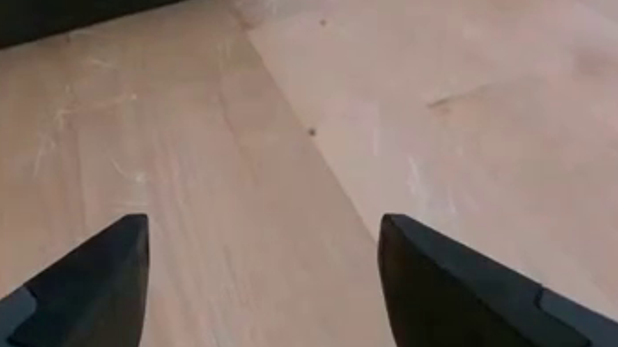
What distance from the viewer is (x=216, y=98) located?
0.841 ft

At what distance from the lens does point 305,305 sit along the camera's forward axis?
175mm

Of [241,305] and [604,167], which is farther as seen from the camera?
[604,167]

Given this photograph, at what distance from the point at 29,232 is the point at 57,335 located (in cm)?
16.9

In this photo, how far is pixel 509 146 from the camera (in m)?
0.215

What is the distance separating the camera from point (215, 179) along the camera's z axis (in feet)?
0.715

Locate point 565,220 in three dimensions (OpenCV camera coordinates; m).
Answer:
(0.076, 0.014, 0.189)

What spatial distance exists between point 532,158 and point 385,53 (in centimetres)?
8.5

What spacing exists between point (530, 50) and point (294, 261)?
14.2 cm

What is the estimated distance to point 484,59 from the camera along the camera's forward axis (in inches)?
9.97

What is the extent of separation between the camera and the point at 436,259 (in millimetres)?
88

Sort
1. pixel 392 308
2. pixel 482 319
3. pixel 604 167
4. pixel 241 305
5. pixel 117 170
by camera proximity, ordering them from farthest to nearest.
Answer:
pixel 117 170, pixel 604 167, pixel 241 305, pixel 392 308, pixel 482 319

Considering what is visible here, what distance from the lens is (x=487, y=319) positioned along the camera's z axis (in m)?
0.076

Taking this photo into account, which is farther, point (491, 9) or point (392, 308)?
point (491, 9)

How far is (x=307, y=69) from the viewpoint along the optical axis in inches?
10.38

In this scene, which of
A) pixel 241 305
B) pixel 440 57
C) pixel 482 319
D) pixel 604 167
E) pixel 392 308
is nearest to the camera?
pixel 482 319

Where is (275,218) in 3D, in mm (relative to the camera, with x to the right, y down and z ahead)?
(-12, 16, 201)

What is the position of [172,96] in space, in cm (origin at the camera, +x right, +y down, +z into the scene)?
(-6.5, -3.6, 26.2)

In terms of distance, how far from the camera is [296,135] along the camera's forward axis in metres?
0.232

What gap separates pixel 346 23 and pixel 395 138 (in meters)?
0.091

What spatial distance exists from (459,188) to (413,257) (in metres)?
0.114

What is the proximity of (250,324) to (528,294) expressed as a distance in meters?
0.108
